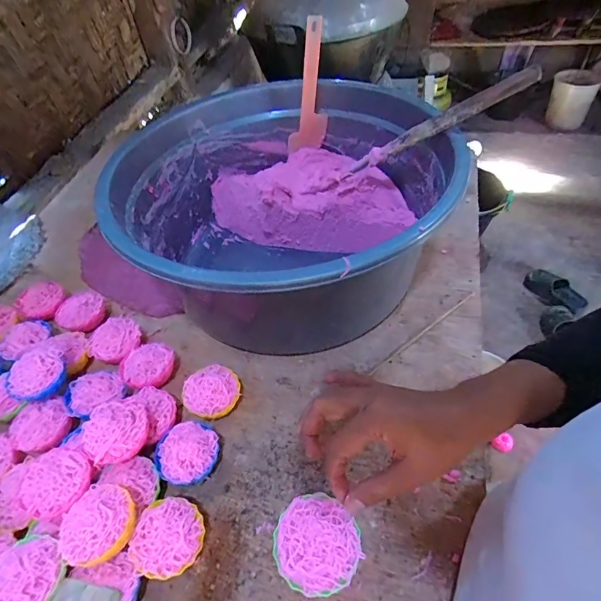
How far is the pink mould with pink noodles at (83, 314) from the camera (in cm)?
54.1
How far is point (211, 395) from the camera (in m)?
0.439
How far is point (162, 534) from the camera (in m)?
0.348
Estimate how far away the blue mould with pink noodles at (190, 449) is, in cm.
41.4
